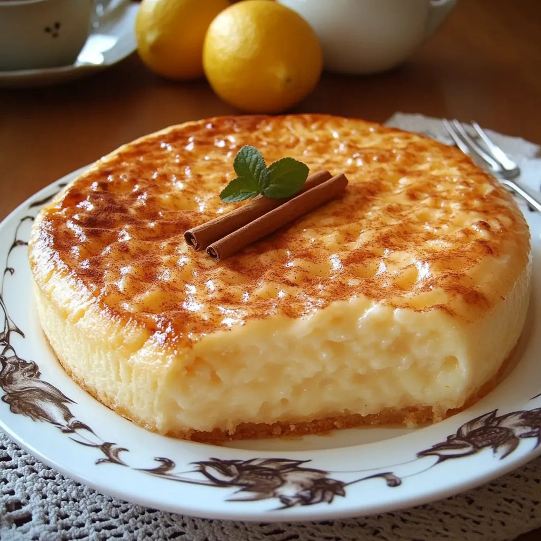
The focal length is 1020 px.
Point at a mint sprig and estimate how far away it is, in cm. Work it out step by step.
Position in the image: (264, 177)
Endpoints: (222, 190), (307, 173)
Size in pixels = √((307 - 222)² + (190 - 173)²) = 87 px
Actual size ≈ 4.1 cm
Distance = focal length · actual size / size in pixels = 1020 · 4.1 / 87 = 48.1 cm
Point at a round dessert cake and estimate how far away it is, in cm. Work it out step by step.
Position in the image: (287, 292)
Endpoints: (37, 285), (529, 277)
Size in pixels = √((529 - 37)² + (285 - 277)²) = 492 px
Actual size ≈ 20.5 cm
Distance = focal length · actual size / size in pixels = 1020 · 20.5 / 492 = 42.5 cm
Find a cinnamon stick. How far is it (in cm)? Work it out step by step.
Position in the image: (243, 215)
Endpoints: (187, 242), (330, 173)
Size in pixels = √((330 - 187)² + (242 - 173)²) = 159 px
Actual size ≈ 7.1 cm
Distance = focal length · actual size / size in pixels = 1020 · 7.1 / 159 = 45.5 cm
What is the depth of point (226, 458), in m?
0.389
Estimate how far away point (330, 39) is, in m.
0.721
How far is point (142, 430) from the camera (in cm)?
40.2
